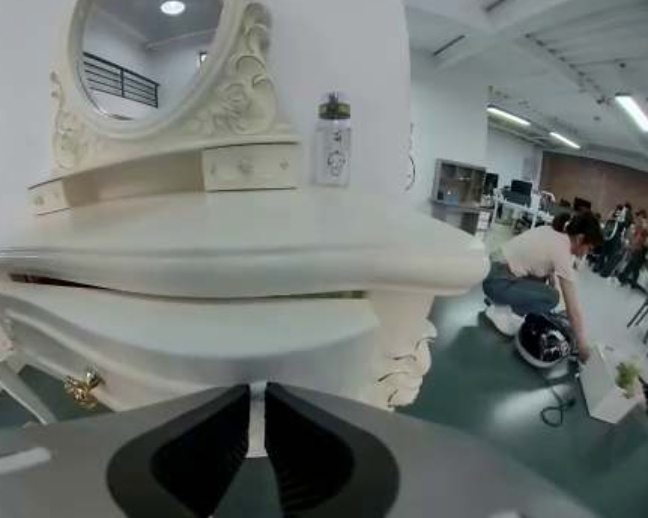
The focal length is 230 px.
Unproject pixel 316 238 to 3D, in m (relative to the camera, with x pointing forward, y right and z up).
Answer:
(0.135, -0.004, 0.012)

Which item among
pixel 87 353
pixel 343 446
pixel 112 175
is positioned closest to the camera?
pixel 343 446

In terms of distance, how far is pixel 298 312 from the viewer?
13.1 centimetres

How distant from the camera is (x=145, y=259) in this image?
105mm

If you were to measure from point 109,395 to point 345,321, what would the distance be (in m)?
0.18

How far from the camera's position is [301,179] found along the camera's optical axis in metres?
0.45

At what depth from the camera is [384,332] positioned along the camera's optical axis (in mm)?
183

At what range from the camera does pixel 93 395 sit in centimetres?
9.5

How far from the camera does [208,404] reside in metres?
0.07

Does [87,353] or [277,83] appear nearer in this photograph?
[87,353]

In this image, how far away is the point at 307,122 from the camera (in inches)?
18.41

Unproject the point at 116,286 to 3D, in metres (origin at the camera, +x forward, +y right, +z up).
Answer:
(0.110, -0.136, -0.017)

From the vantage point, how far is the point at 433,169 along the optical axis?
10.570ft

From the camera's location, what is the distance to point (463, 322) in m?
1.40

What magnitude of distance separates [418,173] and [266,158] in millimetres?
3375

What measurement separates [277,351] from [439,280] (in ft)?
0.35

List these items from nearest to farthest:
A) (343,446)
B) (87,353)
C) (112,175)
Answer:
(343,446), (87,353), (112,175)

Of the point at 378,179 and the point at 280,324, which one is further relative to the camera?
the point at 378,179

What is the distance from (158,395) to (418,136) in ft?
12.21

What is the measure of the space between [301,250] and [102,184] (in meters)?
0.63

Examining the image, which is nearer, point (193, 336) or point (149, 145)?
point (193, 336)

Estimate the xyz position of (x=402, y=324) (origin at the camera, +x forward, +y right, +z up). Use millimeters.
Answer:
(181, 64, -51)

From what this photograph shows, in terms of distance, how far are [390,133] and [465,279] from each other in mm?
488
